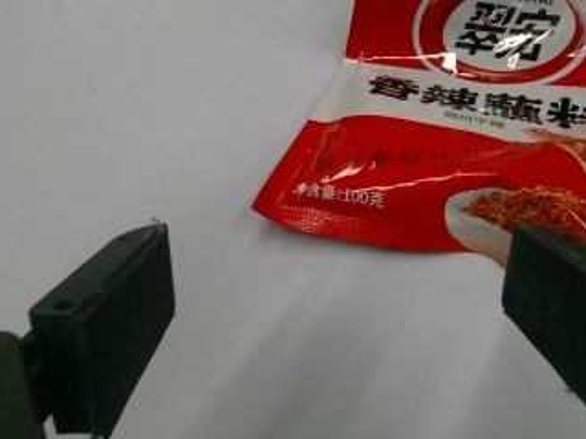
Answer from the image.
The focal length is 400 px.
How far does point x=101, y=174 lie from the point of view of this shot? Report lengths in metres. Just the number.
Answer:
0.198
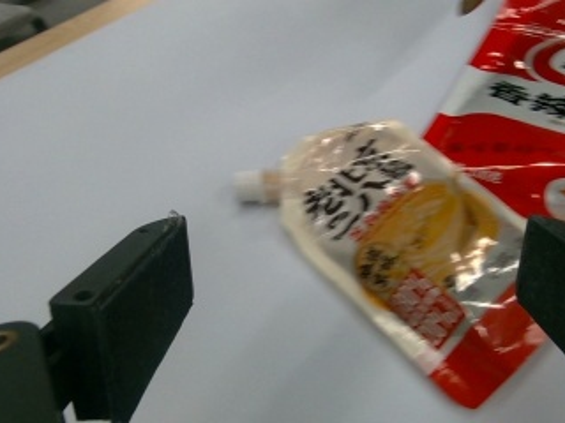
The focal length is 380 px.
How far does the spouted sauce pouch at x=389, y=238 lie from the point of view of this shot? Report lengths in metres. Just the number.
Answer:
0.179
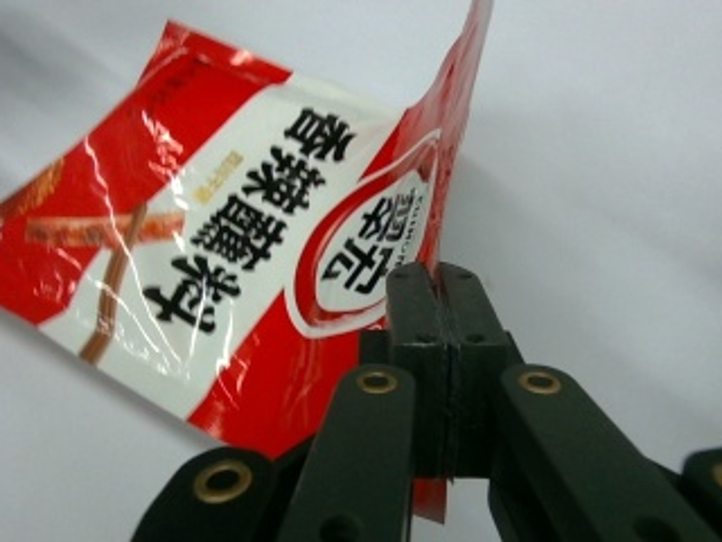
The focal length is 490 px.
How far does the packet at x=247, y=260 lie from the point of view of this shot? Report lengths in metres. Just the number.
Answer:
0.174
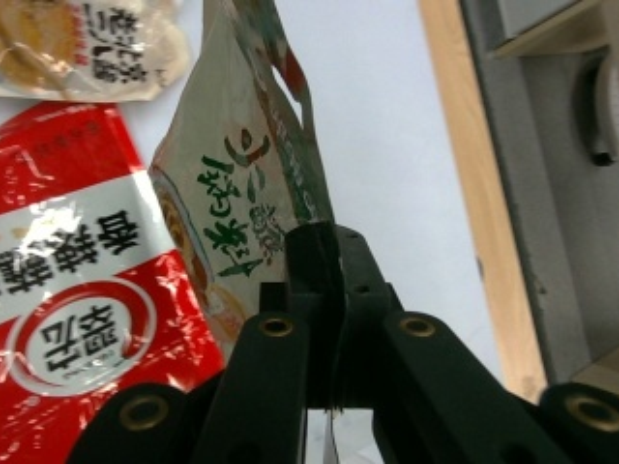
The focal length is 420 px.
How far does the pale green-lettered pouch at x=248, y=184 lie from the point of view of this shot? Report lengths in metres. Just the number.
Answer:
0.129
